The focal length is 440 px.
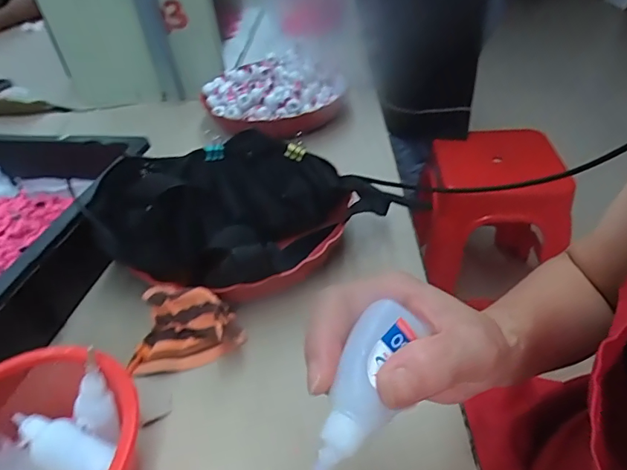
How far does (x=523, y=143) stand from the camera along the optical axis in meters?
1.021

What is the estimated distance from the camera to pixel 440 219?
1011 millimetres

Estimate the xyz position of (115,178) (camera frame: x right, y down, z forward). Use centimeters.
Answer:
(-18.1, -5.2, 40.1)

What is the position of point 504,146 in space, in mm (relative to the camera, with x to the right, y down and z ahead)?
(452, -210, 1032)

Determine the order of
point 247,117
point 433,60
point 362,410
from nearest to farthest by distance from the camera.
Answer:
point 362,410, point 247,117, point 433,60

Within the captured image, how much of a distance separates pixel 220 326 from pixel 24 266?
17.2 cm

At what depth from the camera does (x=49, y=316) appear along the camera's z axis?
0.420 meters

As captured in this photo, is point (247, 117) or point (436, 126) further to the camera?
point (436, 126)

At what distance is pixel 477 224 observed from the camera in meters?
0.985

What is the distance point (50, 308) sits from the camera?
0.420m

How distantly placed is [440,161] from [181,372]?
0.835 metres

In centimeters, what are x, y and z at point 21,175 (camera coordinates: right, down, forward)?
(-38.7, -7.9, 58.1)

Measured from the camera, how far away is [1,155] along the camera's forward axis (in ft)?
1.858

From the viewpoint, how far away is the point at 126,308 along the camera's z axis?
0.461m

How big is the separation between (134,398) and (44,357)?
0.086 metres

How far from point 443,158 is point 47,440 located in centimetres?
96.0

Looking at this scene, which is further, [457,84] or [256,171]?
[457,84]

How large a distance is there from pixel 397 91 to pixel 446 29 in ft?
0.555

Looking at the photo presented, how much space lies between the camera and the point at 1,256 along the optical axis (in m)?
0.485

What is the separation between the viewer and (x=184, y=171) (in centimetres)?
40.7

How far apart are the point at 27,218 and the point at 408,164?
2.958ft

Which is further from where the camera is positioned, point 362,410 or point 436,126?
point 436,126

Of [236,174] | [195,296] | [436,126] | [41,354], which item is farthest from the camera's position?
[436,126]
